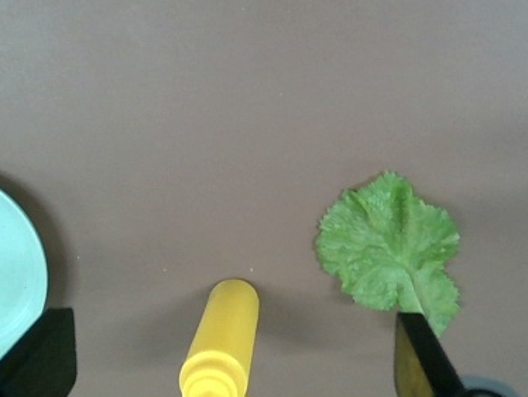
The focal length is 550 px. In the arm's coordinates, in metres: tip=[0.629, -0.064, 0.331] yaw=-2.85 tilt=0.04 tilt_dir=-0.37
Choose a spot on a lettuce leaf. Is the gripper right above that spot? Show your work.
Lettuce leaf: at (387, 243)
Going straight down, the gripper lands at: (272, 158)
Offset right in the picture: about 0.102 m
Offset up in the picture: about -0.077 m
Picture right, in the arm's axes = (cos(yaw), sin(yaw)) = (cos(-2.85), sin(-2.85)) = (-0.958, -0.287)
Picture up, in the arm's axes = (-sin(yaw), cos(yaw)) = (0.287, -0.958)
Move = offset right * picture right + offset up * picture up = 0.102 * (-0.958, -0.287) + (-0.077) * (0.287, -0.958) = (-0.120, 0.044) m
New position = tip + move = (0.629, -0.064) + (-0.120, 0.044) = (0.509, -0.020) m
Distance to move = sqrt((-0.120)^2 + 0.044^2) = 0.128 m
Lined up (within 0.02 m)? 0.128 >= 0.02, so no
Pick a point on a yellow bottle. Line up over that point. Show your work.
Yellow bottle: at (213, 376)
Going straight down, the gripper lands at: (272, 158)
Offset right in the picture: about -0.036 m
Offset up in the picture: about -0.125 m
Picture right, in the arm's axes = (cos(yaw), sin(yaw)) = (cos(-2.85), sin(-2.85)) = (-0.958, -0.287)
Picture up, in the arm's axes = (-sin(yaw), cos(yaw)) = (0.287, -0.958)
Move = offset right * picture right + offset up * picture up = -0.036 * (-0.958, -0.287) + (-0.125) * (0.287, -0.958) = (-0.001, 0.130) m
New position = tip + move = (0.629, -0.064) + (-0.001, 0.130) = (0.628, 0.066) m
Distance to move = sqrt((-0.001)^2 + 0.130^2) = 0.130 m
Lined up to begin with (within 0.02 m)? 0.130 >= 0.02, so no
